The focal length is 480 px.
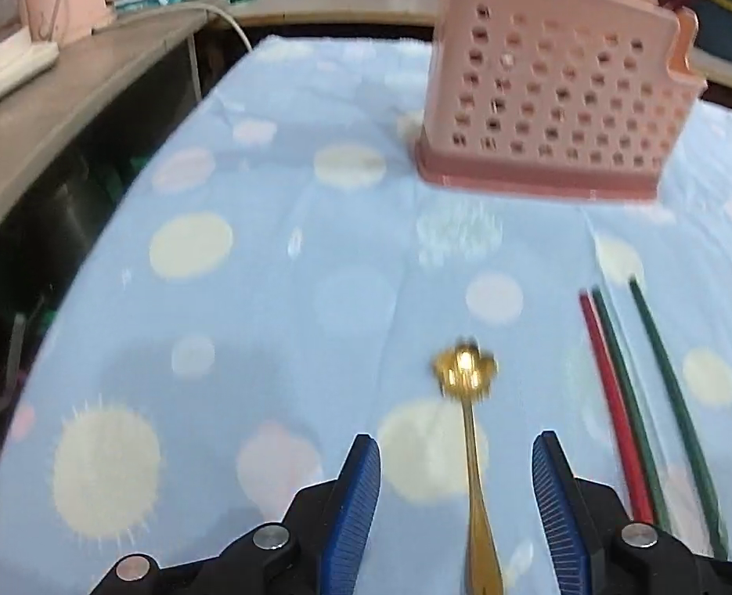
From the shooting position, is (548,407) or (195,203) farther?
(195,203)

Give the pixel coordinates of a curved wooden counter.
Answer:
[61,70]

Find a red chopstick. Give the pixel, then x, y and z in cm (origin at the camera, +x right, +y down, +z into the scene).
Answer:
(612, 406), at (11.2, 5.1, 19.7)

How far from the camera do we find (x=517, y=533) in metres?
0.163

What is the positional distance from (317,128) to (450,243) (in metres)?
0.154

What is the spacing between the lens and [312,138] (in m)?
0.340

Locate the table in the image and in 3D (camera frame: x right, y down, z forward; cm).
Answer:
(218, 296), at (-7.7, -0.1, 24.4)

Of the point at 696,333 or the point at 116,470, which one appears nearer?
the point at 116,470

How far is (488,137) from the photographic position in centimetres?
28.0

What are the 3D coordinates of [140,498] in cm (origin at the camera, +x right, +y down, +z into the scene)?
(-9.8, 8.0, 17.3)

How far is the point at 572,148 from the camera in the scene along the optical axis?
0.280 m

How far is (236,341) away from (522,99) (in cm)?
20.8

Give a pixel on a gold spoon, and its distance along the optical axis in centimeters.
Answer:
[474,477], 18.1 centimeters

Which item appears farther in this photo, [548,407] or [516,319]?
[516,319]

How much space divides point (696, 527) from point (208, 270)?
273 mm

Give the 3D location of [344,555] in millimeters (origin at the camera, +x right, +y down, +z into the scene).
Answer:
(-6, 48, 81)

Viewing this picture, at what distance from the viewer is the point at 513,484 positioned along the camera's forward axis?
0.583ft

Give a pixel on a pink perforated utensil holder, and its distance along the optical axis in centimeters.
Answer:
[554,92], 25.1 centimeters

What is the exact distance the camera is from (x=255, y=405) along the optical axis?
7.99 inches

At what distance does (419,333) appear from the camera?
22.8 centimetres

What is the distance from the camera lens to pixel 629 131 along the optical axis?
270mm

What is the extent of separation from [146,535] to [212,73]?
0.744 m
